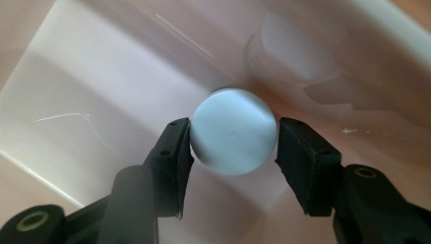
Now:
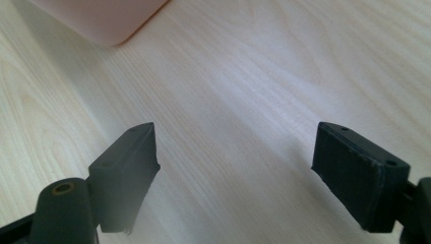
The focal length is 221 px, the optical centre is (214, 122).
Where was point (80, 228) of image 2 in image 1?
on the gripper
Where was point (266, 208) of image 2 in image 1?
out of view
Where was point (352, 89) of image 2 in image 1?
out of view
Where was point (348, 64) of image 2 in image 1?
out of view
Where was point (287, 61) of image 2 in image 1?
out of view
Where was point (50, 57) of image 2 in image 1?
out of view
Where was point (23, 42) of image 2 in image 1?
out of view
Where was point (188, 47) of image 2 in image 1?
out of view
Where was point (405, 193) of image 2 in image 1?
on the gripper
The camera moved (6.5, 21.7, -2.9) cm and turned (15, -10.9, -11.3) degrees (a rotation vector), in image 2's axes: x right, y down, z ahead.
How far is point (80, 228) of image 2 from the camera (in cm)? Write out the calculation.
In image 1: it moves with the camera, so can't triangulate
Depth ≈ 5.0 cm
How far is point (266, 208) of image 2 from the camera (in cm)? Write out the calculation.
In image 1: out of view, so can't triangulate
Depth ≈ 12.7 cm
